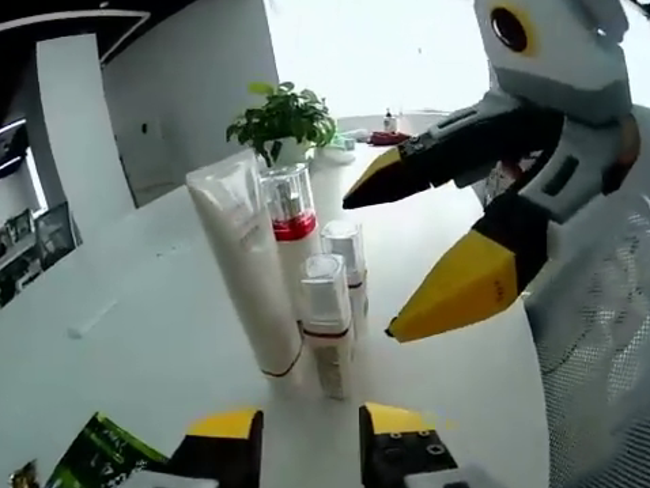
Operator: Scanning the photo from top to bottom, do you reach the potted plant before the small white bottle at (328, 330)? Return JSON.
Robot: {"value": "yes"}
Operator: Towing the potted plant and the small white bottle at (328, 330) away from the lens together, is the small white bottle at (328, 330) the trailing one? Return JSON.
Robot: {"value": "yes"}
